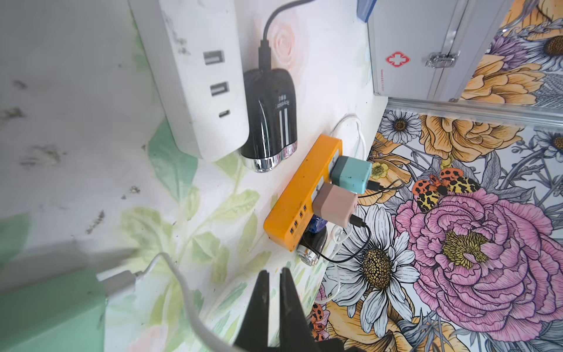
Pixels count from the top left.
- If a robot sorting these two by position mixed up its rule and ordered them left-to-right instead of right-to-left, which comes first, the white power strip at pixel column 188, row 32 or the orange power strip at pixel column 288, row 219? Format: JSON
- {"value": "the white power strip"}
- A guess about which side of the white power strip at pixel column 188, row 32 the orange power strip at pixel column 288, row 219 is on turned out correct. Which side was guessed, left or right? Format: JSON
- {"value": "right"}
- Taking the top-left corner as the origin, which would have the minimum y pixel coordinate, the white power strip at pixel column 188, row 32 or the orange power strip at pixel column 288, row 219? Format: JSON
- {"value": "the white power strip"}
